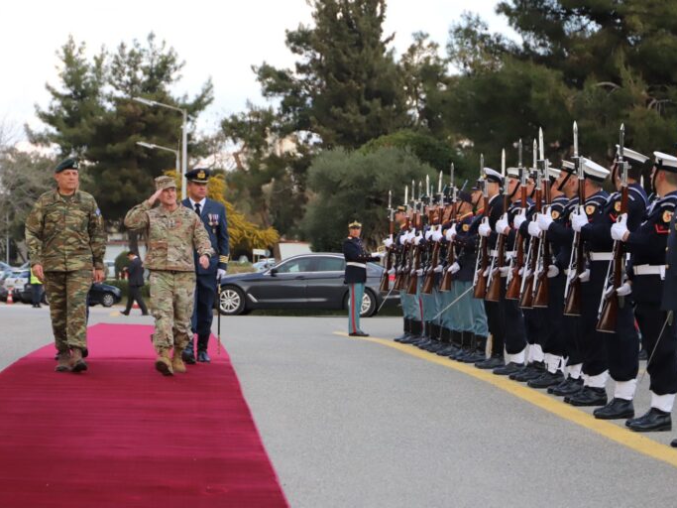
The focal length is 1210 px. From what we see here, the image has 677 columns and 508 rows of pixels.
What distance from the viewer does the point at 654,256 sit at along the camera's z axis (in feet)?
28.1

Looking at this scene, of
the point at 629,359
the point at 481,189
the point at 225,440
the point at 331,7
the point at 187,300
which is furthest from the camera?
the point at 331,7

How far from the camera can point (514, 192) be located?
40.0ft

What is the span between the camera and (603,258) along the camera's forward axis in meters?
9.56

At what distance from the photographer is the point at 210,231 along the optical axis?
40.3ft

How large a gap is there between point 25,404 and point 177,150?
5590 centimetres

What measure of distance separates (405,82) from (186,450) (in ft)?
201

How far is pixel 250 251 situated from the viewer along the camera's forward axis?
7360 centimetres

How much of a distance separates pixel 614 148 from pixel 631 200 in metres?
24.7

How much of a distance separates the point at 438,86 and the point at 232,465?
35.1 meters

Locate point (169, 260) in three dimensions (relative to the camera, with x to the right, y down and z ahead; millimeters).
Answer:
(-1537, 58, 10953)

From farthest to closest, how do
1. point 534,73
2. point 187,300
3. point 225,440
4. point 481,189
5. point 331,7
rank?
point 331,7 → point 534,73 → point 481,189 → point 187,300 → point 225,440

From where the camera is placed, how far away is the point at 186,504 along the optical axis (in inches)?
225

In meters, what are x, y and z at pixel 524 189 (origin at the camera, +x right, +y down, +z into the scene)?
(1.79, -0.62, 11.64)

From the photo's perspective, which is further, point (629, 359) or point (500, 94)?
point (500, 94)

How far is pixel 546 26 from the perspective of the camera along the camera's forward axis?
36315 millimetres

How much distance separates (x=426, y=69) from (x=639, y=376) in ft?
144

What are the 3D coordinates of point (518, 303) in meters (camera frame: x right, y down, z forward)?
(1.77, 0.48, 11.85)

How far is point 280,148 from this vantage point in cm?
7329

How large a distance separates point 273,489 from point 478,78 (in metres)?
30.8

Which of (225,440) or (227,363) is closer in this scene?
(225,440)

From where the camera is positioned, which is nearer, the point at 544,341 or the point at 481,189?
the point at 544,341

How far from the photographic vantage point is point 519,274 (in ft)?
37.7
